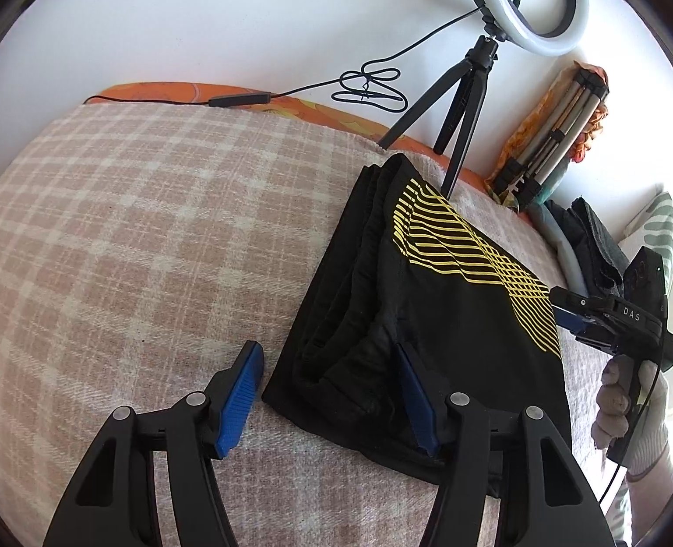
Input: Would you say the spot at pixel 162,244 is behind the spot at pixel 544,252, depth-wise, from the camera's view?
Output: No
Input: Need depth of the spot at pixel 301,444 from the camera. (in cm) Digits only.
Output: 10.0
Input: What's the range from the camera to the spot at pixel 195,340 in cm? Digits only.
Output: 11.0
